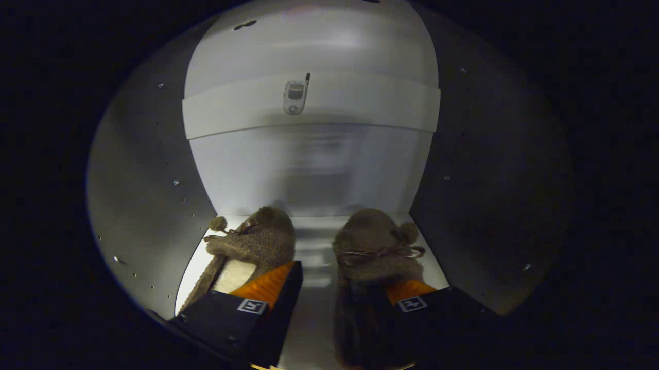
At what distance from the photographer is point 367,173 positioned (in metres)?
0.216

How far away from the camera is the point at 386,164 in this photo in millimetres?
208

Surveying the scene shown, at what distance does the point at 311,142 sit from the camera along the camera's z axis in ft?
0.603

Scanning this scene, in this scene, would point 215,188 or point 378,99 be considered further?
point 215,188

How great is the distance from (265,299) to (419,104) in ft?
0.823

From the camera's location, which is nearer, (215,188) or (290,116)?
(290,116)

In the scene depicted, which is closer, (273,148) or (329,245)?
(273,148)

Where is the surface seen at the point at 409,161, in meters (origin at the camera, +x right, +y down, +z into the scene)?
(0.099, -0.047, 0.205)

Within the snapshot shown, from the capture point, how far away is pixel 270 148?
0.185m

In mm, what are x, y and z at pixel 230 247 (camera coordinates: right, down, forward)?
(-91, 56, 121)

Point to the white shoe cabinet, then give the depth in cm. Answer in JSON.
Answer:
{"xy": [309, 170], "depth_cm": 20.8}

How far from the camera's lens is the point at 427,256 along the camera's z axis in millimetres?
190

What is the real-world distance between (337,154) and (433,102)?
14.7cm

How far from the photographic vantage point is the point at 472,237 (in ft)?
0.408

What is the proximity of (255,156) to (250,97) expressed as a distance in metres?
0.084

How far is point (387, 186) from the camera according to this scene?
0.755 ft

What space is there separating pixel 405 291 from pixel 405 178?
180mm

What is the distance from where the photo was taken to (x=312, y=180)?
0.218m
